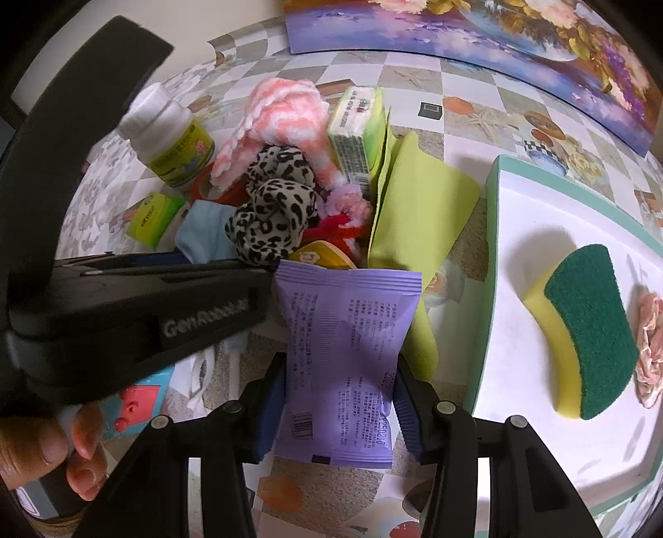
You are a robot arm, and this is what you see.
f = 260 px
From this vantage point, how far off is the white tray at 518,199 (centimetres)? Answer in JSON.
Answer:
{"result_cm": 13.9}
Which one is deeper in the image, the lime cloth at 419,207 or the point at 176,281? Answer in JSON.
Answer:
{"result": "lime cloth at 419,207"}
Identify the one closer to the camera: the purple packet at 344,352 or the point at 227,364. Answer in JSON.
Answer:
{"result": "purple packet at 344,352"}
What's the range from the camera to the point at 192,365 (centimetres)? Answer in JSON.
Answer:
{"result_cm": 15.5}
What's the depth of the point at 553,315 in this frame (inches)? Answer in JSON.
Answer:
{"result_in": 3.9}
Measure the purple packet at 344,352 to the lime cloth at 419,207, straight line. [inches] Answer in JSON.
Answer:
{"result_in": 3.9}
